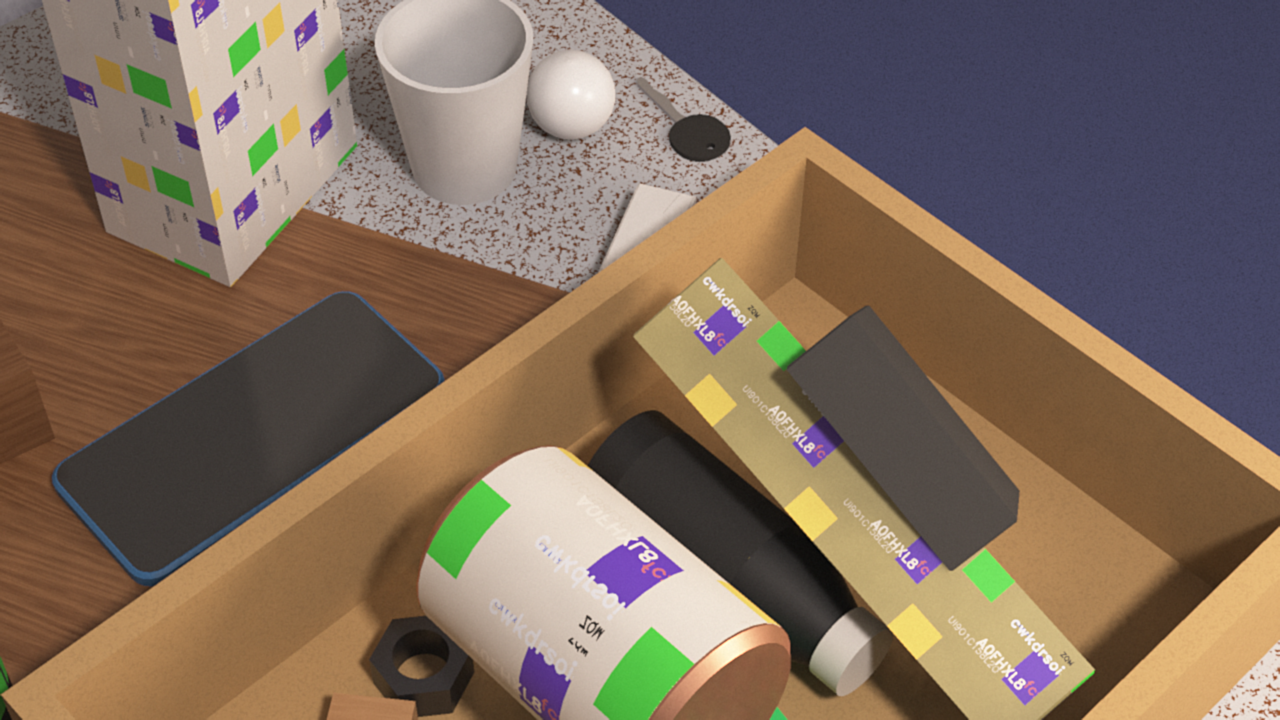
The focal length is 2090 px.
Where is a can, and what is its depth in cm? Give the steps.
Pixel: (592, 602)
Edges: (528, 709), (671, 536)
Apparent span = √((671 - 528)² + (709 - 536)²) = 224 px
Physical span ≈ 7.2 cm
Depth = focal length × physical span / apparent span = 2090 × 7.2 / 224 = 67.2 cm
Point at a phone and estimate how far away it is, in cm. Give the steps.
Pixel: (242, 435)
Edges: (92, 534), (390, 324)
Apparent span = √((390 - 92)² + (534 - 324)²) = 365 px
Physical span ≈ 14.9 cm
Depth = focal length × physical span / apparent span = 2090 × 14.9 / 365 = 85.3 cm
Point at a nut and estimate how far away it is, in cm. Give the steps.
Pixel: (412, 644)
Edges: (379, 641), (464, 689)
Apparent span = √((464 - 379)² + (689 - 641)²) = 98 px
Physical span ≈ 3.5 cm
Depth = focal length × physical span / apparent span = 2090 × 3.5 / 98 = 74.6 cm
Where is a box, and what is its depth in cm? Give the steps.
Pixel: (908, 437)
Edges: (826, 334), (992, 540)
Apparent span = √((992 - 826)² + (540 - 334)²) = 265 px
Physical span ≈ 8.9 cm
Depth = focal length × physical span / apparent span = 2090 × 8.9 / 265 = 70.2 cm
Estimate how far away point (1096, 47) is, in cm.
205.5
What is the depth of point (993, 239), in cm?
189.0
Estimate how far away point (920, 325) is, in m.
0.839
